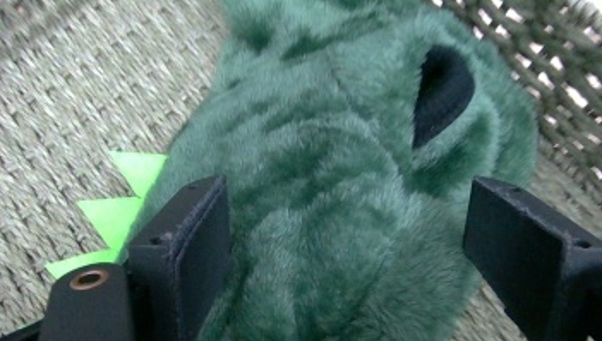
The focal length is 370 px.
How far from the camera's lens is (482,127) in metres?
0.12

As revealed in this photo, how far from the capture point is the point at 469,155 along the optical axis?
117mm

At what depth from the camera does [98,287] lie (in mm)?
63

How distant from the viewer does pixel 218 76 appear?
0.572 ft

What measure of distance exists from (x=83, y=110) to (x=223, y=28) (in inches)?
3.24

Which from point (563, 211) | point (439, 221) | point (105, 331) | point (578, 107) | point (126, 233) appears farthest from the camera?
point (126, 233)

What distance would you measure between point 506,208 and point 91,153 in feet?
0.60

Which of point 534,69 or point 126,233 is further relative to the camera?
point 126,233

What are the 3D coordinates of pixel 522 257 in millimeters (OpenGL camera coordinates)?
(46, -18, -76)

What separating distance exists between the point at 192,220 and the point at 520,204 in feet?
0.23

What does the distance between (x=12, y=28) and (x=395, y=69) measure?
21.0cm

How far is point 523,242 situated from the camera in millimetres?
75

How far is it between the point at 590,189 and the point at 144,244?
169 millimetres

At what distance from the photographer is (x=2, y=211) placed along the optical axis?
0.18 meters

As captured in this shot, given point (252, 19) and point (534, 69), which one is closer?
point (534, 69)

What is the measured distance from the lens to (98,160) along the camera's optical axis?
184mm

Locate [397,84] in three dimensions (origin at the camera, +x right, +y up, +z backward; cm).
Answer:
(3.2, 2.8, -12.2)

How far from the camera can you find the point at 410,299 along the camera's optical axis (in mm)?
116

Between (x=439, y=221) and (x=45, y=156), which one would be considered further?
(x=45, y=156)

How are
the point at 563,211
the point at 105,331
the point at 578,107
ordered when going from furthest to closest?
the point at 563,211 > the point at 578,107 > the point at 105,331

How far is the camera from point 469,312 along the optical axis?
0.15 metres

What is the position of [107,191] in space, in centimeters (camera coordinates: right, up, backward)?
(-9.2, -1.0, -18.0)

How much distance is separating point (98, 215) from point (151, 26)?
0.10 m
